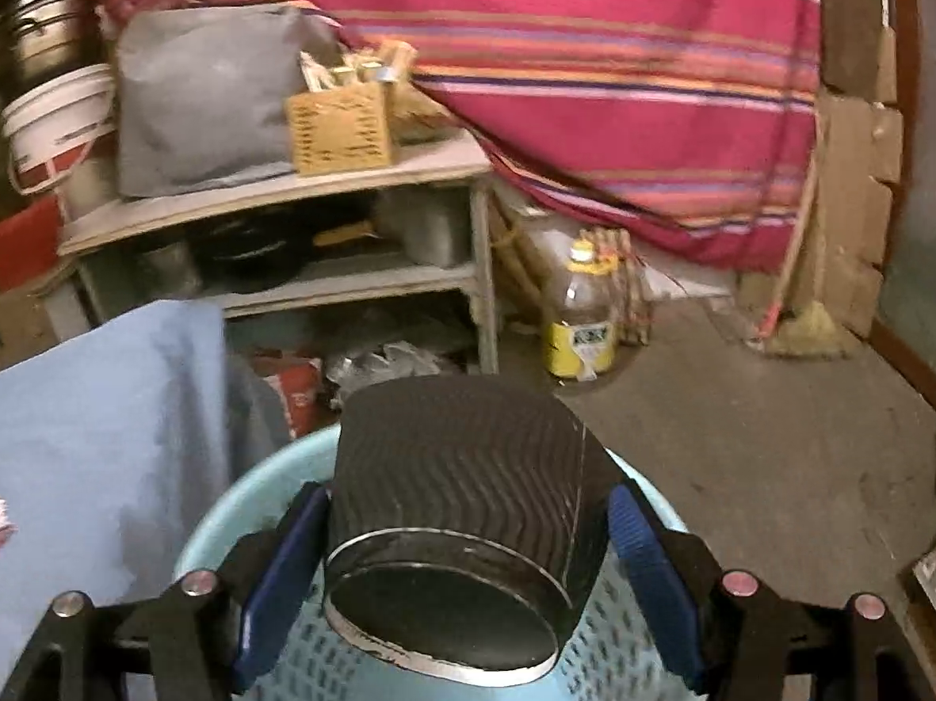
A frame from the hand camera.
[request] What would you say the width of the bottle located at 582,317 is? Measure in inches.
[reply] 6.3in
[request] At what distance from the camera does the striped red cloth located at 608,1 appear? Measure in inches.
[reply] 32.3in
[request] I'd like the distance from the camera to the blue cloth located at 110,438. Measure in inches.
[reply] 12.3in
